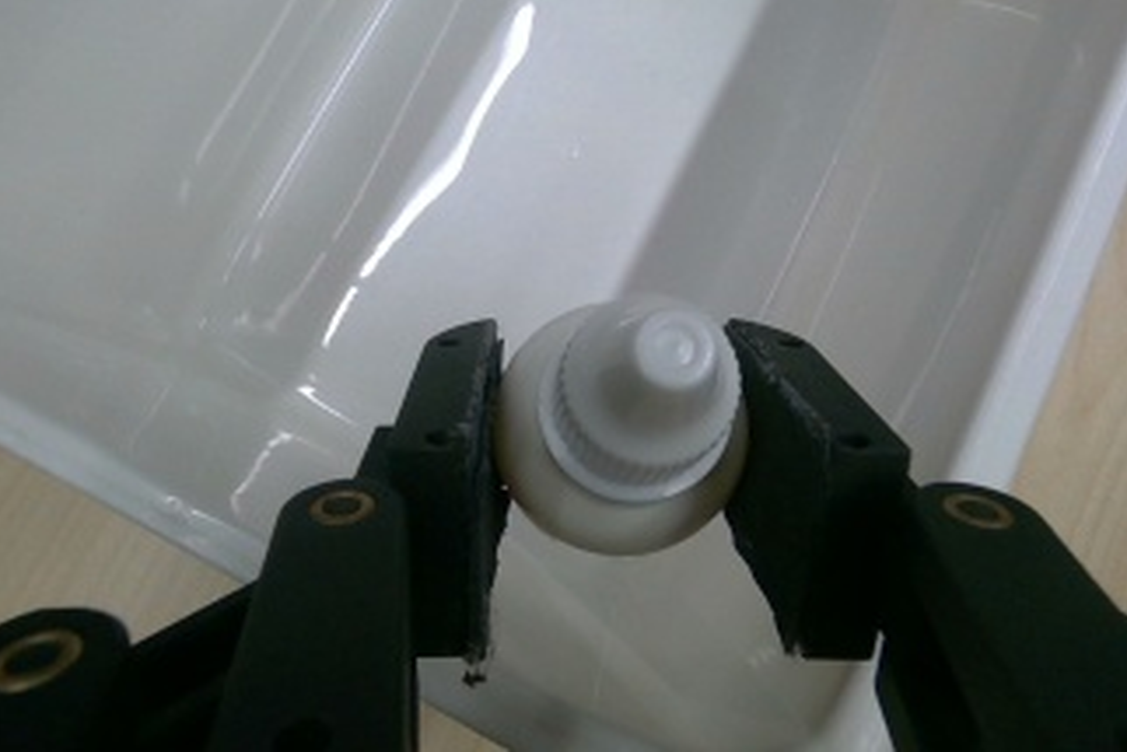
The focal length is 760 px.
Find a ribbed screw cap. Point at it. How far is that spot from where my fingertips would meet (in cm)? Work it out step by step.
Where the fingertips would meet: at (610, 383), depth ≈ 11.4 cm
Ribbed screw cap: at (621, 428), depth ≈ 7.9 cm
Forward = object depth - fingertip depth = 7.9 - 11.4 = -3.5 cm
Right of the fingertips ≈ -0.2 cm
Down from the fingertips ≈ 0.3 cm
Total distance = √(forward² + right² + down²) = √((-3.5)² + (-0.2)² + 0.3²) = 3.5 cm
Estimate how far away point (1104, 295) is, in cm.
23.0
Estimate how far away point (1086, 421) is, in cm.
22.3
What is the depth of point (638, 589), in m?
0.215
